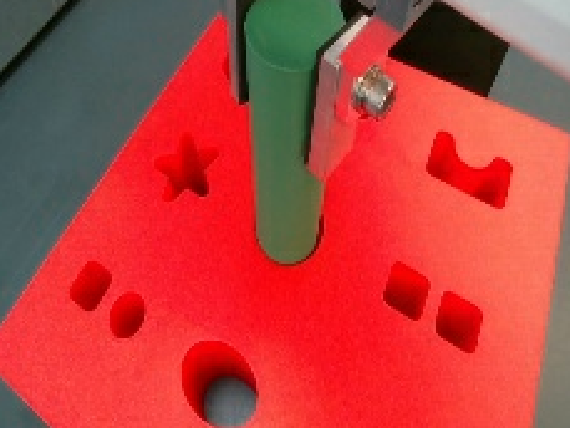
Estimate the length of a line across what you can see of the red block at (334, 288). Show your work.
True size ≈ 24.0 cm
Endpoints: (58, 245), (545, 321)
Apparent size = sqrt((545 - 58)^2 + (321 - 245)^2) = 493 px
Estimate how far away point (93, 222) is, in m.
0.213
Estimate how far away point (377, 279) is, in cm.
18.7
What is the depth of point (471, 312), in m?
0.181
